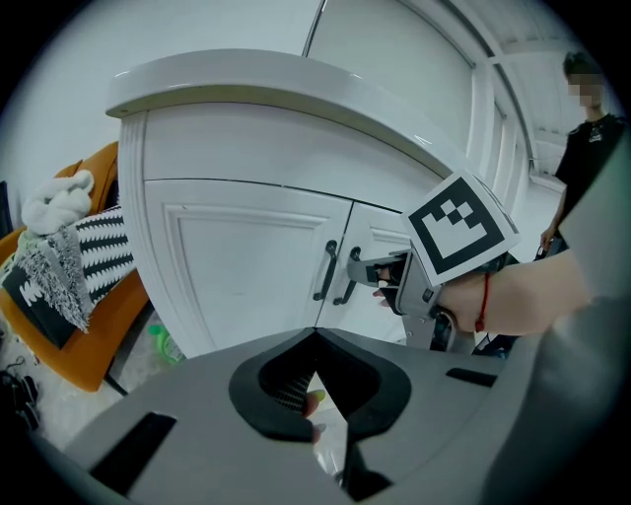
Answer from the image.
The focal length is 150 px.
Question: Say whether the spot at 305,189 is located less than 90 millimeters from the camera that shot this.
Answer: no

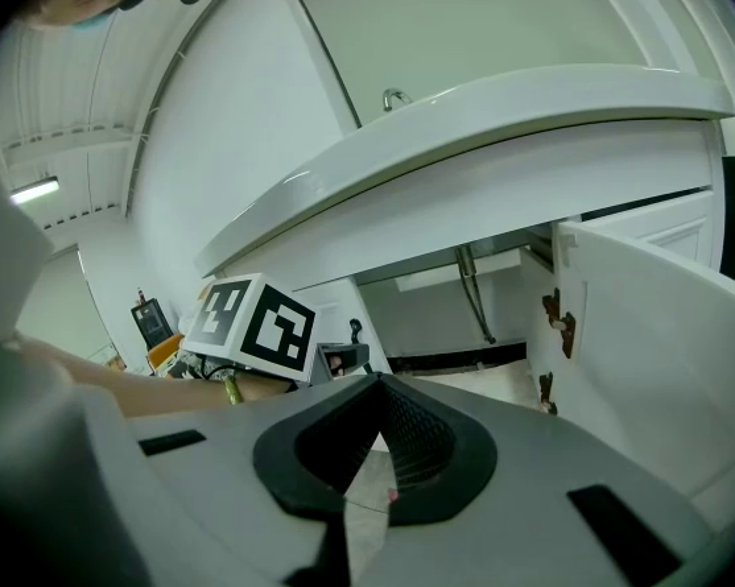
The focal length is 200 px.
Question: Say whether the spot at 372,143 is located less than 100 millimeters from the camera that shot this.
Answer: no

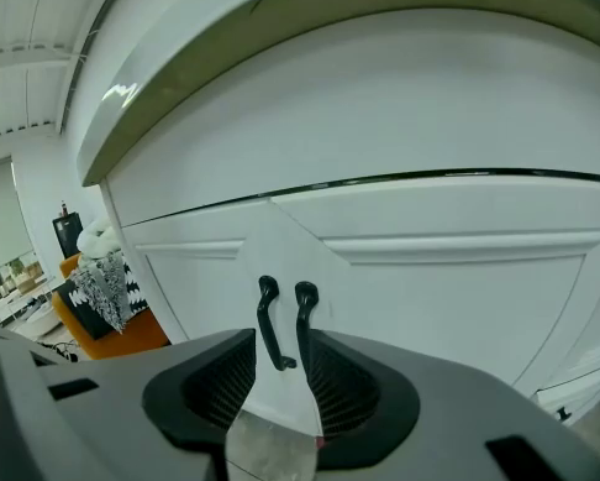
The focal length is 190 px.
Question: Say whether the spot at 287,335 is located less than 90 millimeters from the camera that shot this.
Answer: no

